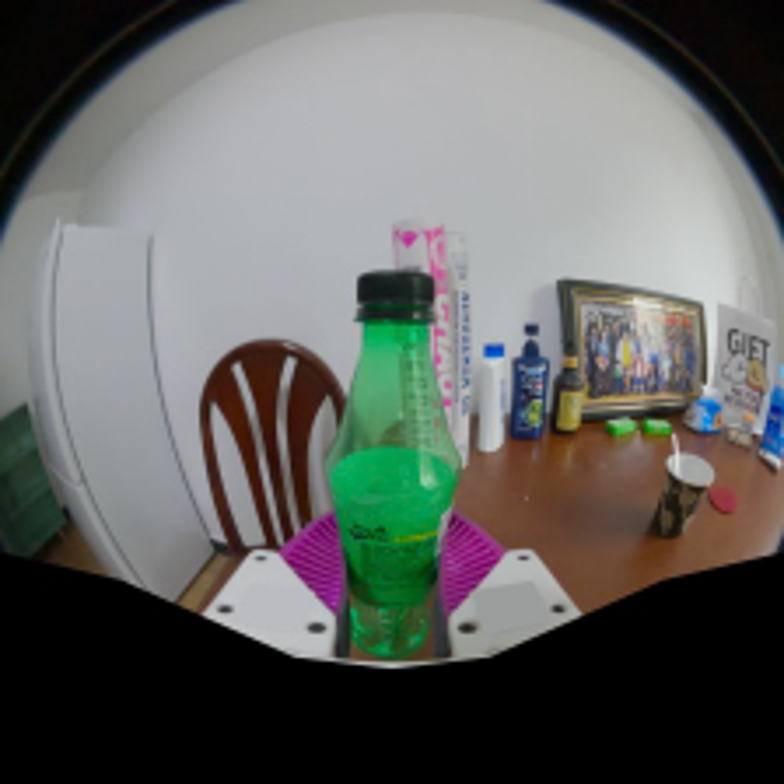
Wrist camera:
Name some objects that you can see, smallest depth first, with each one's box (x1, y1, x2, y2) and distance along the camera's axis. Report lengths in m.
- white bottle: [476, 343, 508, 452], 0.556 m
- small green box: [606, 416, 637, 438], 0.566 m
- dark blue pump bottle: [511, 322, 550, 441], 0.577 m
- brown glass bottle: [553, 346, 584, 434], 0.584 m
- brown wooden chair: [200, 340, 346, 553], 0.747 m

